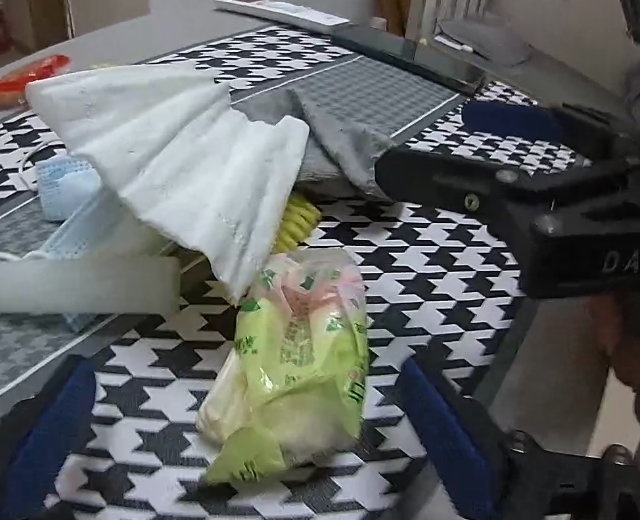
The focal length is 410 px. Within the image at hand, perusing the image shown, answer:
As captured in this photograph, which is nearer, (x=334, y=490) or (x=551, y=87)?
(x=334, y=490)

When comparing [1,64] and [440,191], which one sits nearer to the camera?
[440,191]

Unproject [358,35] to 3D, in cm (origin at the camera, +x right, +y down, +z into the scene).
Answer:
(5.1, -24.3, 39.4)

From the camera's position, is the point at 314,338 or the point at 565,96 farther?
the point at 565,96

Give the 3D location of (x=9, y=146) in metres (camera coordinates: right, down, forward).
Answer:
(-0.216, -0.080, 0.215)

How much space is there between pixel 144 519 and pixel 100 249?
0.351 ft

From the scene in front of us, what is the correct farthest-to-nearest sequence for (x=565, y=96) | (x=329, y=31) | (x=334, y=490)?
(x=565, y=96) > (x=329, y=31) > (x=334, y=490)

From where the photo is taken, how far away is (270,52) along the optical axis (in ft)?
1.173

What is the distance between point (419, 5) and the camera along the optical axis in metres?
1.181

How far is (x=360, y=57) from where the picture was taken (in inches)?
14.72

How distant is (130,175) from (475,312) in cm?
15.4

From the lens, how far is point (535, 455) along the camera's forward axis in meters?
0.068

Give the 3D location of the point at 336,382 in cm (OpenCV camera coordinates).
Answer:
(0.5, 3.4, 11.0)

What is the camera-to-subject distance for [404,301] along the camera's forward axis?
17.7cm

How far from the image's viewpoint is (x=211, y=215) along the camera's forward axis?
0.117 meters

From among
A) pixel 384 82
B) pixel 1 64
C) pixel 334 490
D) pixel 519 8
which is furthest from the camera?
pixel 1 64

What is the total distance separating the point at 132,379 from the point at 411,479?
0.107 meters

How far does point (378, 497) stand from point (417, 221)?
0.459 feet

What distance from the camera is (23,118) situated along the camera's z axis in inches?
9.45

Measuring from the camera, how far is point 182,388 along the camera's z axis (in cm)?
13.5

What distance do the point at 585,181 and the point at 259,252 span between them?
10.6cm

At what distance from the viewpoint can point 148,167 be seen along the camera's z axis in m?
0.116

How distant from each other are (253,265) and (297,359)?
3.2 centimetres
